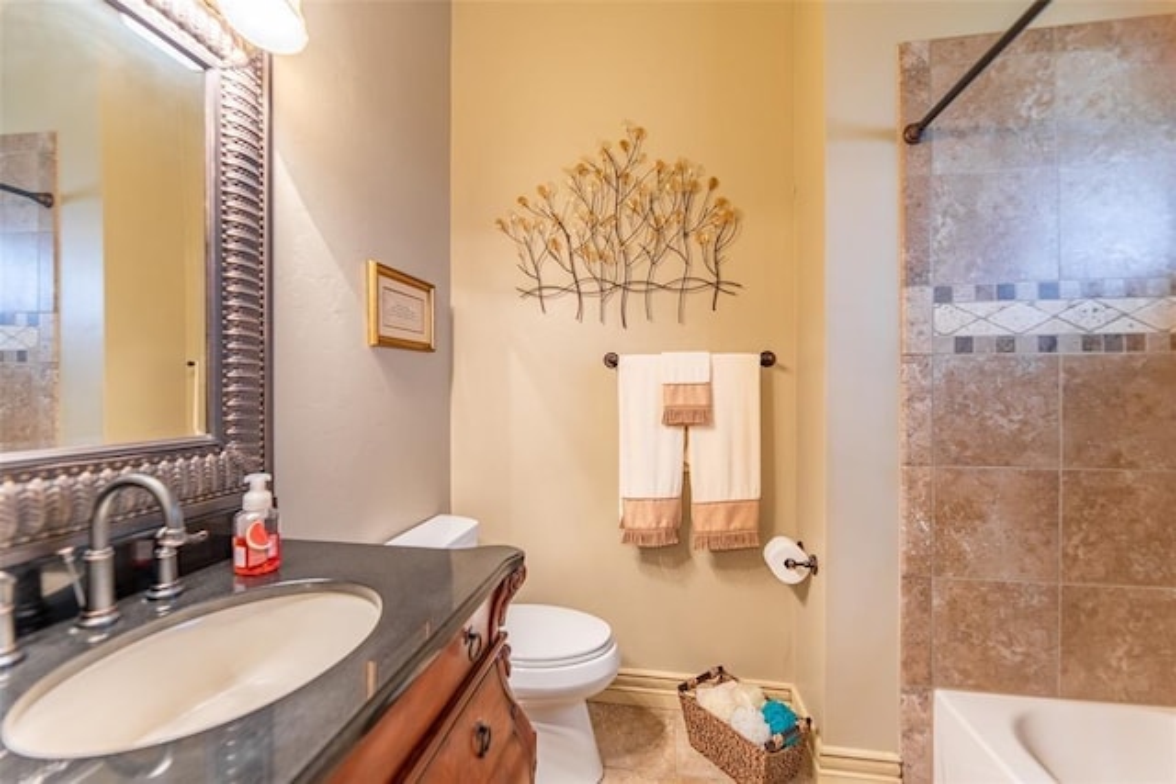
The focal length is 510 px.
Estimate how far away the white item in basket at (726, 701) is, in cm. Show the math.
Edges: (700, 706), (765, 696)
True span ≈ 21.8 cm
Apparent span = sqrt((765 - 700)^2 + (706 - 696)^2) = 66 px
Depth = focal length * true span / apparent span = 510 * 21.8 / 66 = 168.5 cm
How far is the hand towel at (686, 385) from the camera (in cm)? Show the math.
Edges: (686, 351), (687, 427)
True span ≈ 26.4 cm
Apparent span = sqrt((687 - 686)^2 + (427 - 351)^2) = 76 px
Depth = focal length * true span / apparent span = 510 * 26.4 / 76 = 177.2 cm
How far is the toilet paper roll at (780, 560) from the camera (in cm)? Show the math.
Edges: (786, 536), (786, 584)
True span ≈ 15.4 cm
Apparent span = 584 - 536 = 48 px
Depth = focal length * true span / apparent span = 510 * 15.4 / 48 = 163.6 cm
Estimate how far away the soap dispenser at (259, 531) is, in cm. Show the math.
Edges: (253, 473), (257, 577)
True span ≈ 17.4 cm
Apparent span = sqrt((257 - 253)^2 + (577 - 473)^2) = 104 px
Depth = focal length * true span / apparent span = 510 * 17.4 / 104 = 85.3 cm
